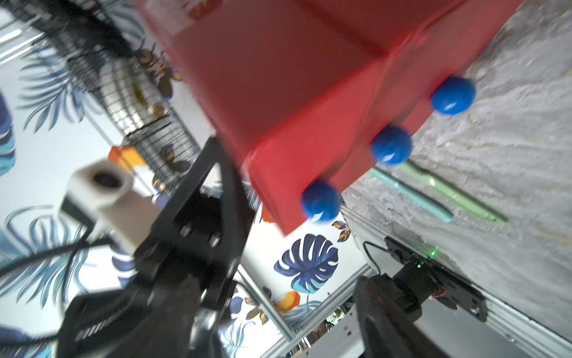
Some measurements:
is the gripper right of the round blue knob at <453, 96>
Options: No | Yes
No
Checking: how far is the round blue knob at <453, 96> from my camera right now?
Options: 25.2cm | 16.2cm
16.2cm
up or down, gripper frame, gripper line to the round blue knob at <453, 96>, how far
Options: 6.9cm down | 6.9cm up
6.9cm up
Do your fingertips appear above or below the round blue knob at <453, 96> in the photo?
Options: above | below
below
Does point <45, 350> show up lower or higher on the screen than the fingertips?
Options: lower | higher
lower
